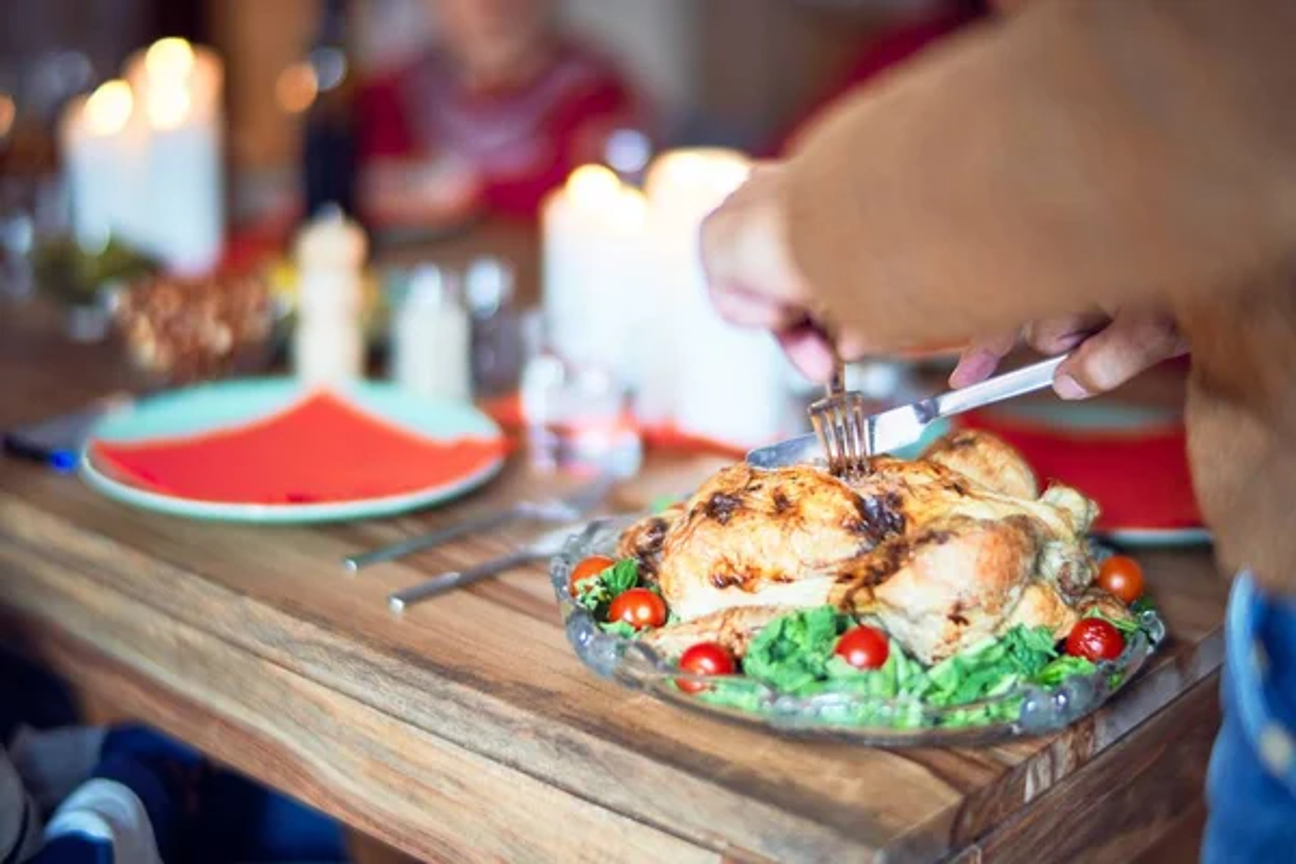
**Question:** camera distance: the glass serving platter less than the white candle seen at (692,329)? Answer yes or no.
**Answer:** Yes

**Question:** camera distance: the roasted turkey less than the silver fork seen at (491,521)? Answer yes or no.
**Answer:** Yes

**Question:** camera distance: point (93,201) less than the table knife seen at (914,417)? Answer yes or no.
**Answer:** No

**Question:** camera distance: the red napkin seen at (299,459) less than point (471,331)? Answer yes or no.
**Answer:** Yes

